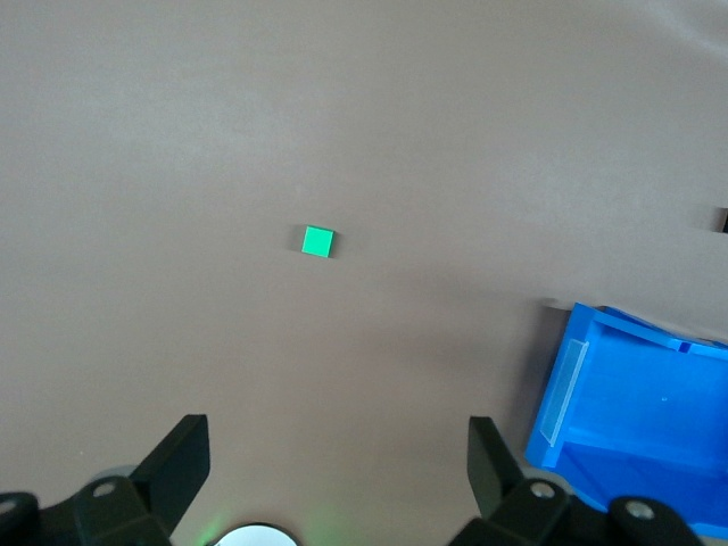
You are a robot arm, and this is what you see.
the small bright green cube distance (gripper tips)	43.4 cm
